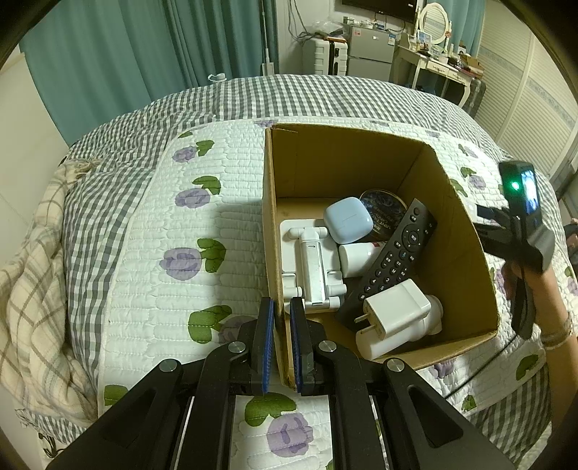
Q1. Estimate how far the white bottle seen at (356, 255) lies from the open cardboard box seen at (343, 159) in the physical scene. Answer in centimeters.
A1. 10.7 centimeters

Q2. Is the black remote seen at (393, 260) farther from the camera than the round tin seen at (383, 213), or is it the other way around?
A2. the round tin

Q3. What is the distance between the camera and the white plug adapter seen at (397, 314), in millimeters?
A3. 161 millimeters

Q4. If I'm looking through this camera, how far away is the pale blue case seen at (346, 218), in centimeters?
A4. 22.8 centimeters

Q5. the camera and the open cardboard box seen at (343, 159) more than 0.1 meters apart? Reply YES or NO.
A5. YES

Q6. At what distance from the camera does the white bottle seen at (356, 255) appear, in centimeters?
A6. 21.5 centimeters

